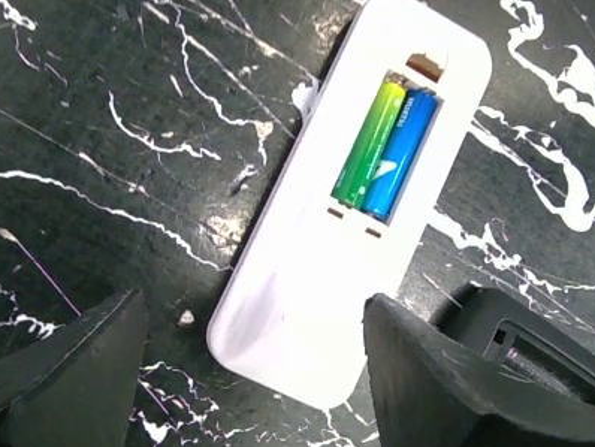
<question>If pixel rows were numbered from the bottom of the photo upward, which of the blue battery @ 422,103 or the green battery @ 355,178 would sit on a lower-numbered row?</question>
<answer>the green battery</answer>
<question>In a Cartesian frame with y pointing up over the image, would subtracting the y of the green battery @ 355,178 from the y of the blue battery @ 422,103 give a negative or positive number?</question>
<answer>positive</answer>
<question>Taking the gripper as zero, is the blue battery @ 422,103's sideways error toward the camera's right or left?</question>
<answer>right</answer>
